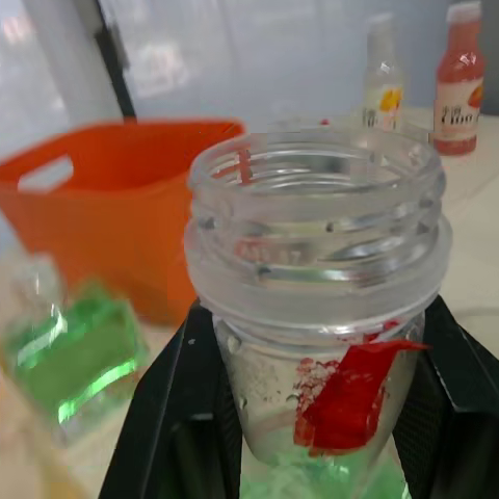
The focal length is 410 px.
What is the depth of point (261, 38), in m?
0.855
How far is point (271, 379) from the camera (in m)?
0.062
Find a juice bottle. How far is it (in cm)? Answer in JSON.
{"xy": [462, 64], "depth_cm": 55.1}
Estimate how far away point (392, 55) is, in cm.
57.1
